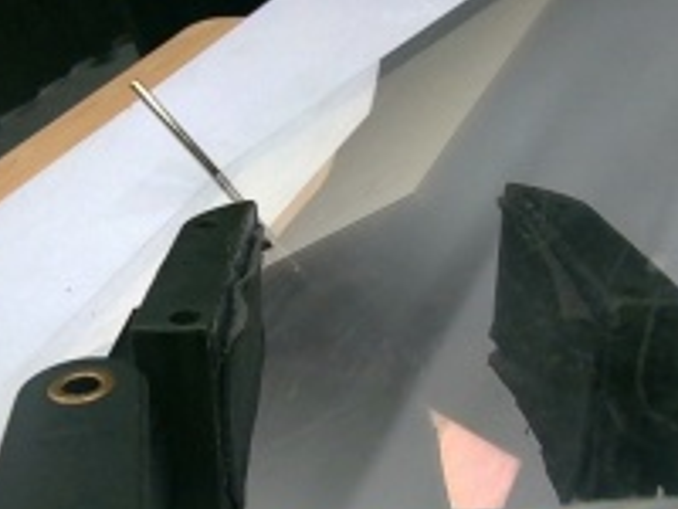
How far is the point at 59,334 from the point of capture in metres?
0.332

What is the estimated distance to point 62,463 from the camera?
0.211 ft

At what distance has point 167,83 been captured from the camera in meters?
0.558

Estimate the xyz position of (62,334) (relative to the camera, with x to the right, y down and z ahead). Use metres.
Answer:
(-0.125, 0.036, 0.331)

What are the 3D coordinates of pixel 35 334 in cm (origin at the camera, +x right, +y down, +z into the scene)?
(-14.0, 3.7, 33.9)

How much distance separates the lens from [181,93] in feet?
1.755

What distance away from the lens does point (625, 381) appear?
7.5cm

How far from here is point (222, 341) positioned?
0.085 m

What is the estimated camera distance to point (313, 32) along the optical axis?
576 millimetres

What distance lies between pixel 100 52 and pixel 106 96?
2.153 meters

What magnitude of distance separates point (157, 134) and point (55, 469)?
1.458 ft

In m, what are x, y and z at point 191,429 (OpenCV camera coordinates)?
(-0.016, 0.019, 0.080)

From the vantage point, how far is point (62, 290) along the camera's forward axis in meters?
0.363

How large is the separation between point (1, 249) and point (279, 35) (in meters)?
0.282

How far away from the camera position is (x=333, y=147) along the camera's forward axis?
421mm
